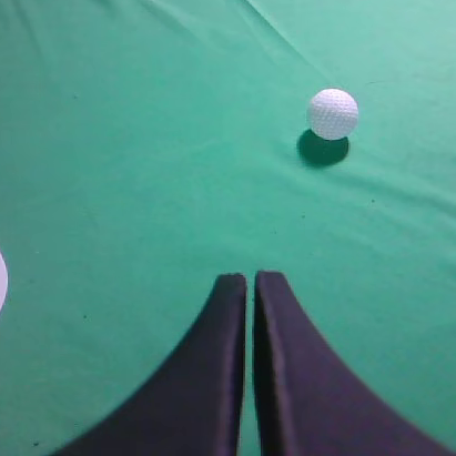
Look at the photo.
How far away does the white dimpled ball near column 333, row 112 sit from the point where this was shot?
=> 16.1 in.
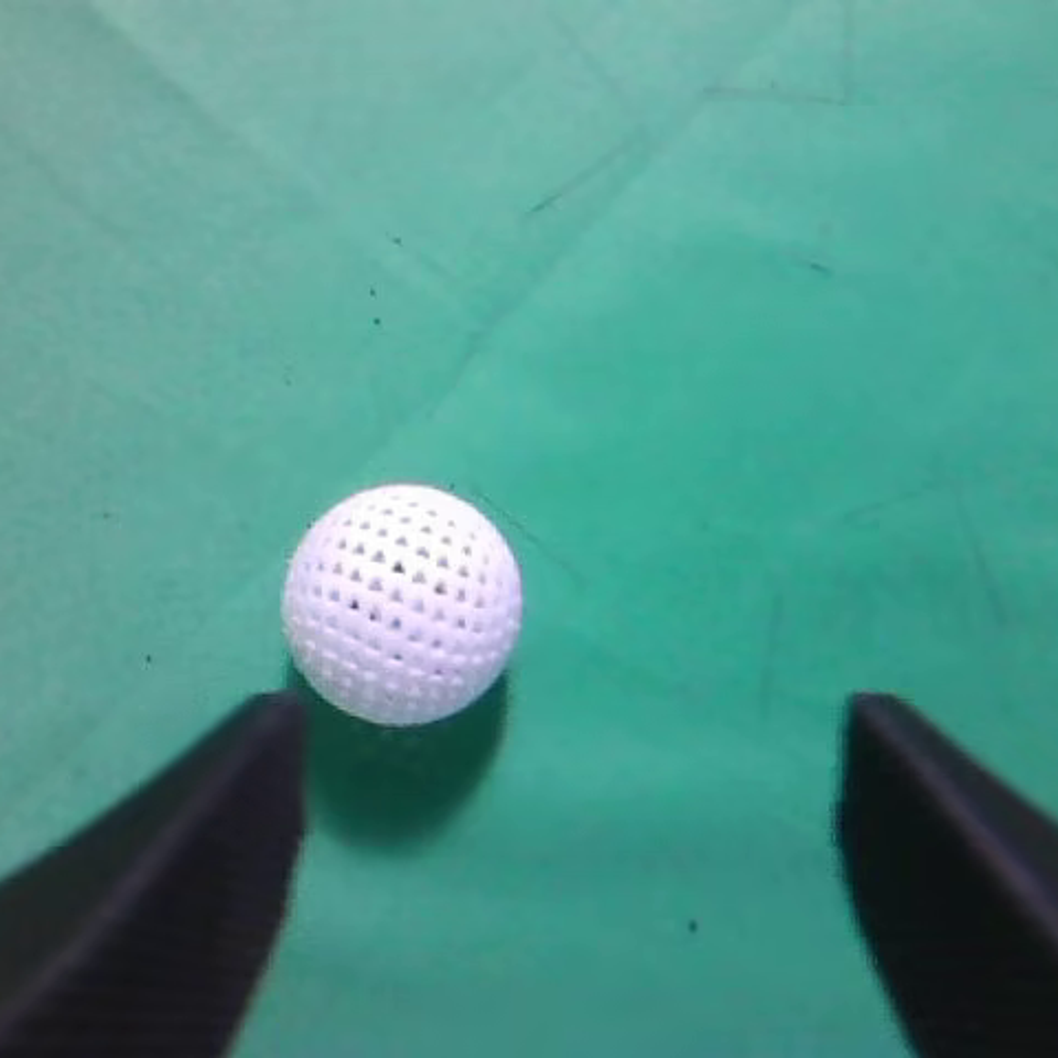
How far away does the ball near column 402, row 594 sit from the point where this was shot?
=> 6.6 in.
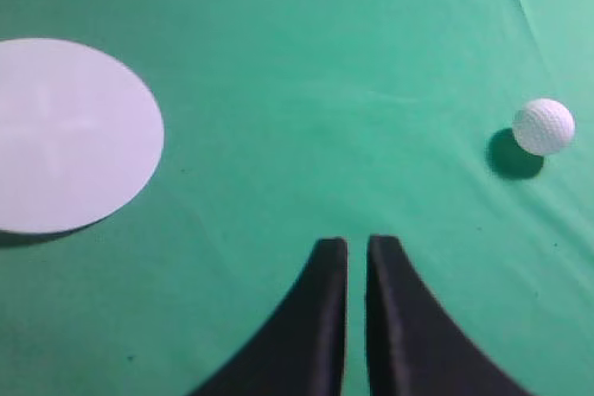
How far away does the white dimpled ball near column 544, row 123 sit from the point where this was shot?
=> 15.4 in.
